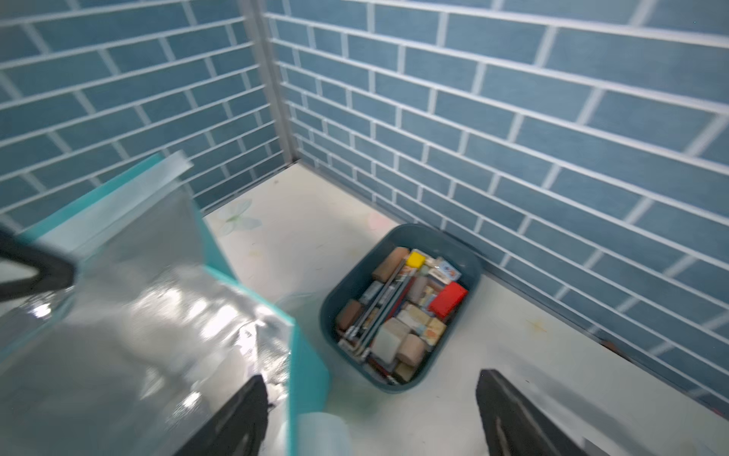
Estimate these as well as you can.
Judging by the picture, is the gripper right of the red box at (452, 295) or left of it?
left

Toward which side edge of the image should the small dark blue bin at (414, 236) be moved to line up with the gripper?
left

